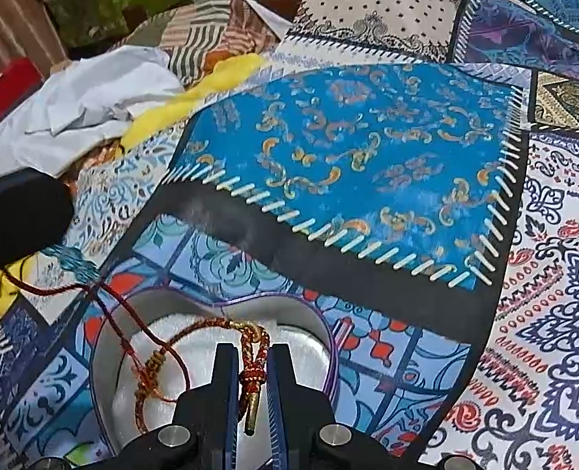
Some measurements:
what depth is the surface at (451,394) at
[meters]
About 0.143 m from the camera.
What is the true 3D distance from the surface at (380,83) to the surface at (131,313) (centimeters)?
Around 25.4 cm.
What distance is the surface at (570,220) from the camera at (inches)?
About 7.7 in.
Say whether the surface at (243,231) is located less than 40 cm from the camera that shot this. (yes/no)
Yes.
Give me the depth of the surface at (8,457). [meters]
Somewhere near 0.149 m.
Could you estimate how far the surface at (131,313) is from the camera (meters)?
Around 0.164 m.
